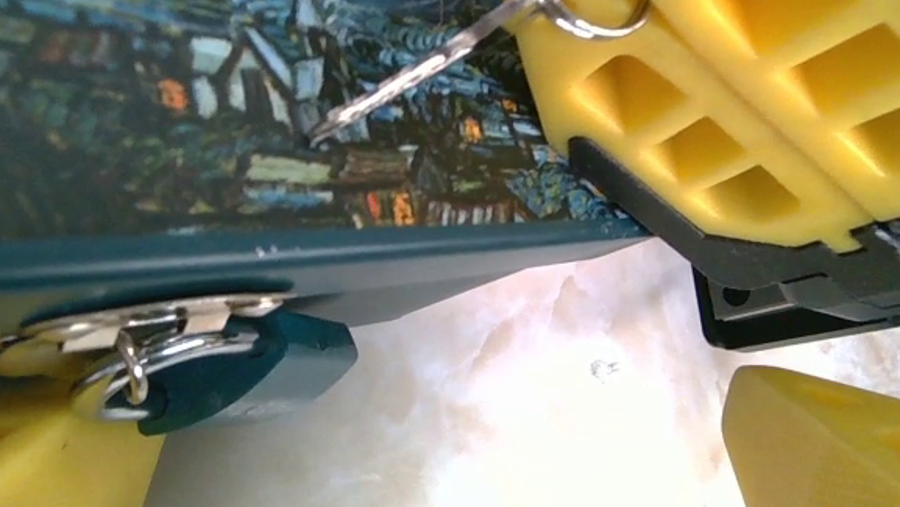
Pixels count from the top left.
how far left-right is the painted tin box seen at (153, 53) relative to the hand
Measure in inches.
1.0 in to the left to line up with the painted tin box seen at (153, 53).
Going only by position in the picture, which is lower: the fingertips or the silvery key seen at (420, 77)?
In the picture, the fingertips appear lower than the silvery key seen at (420, 77).
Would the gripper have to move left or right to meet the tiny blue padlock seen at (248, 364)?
Left, judging by the image.
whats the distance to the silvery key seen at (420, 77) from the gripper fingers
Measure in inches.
Distance is 2.1 in.
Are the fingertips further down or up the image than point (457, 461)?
In the image, the fingertips appear further up.
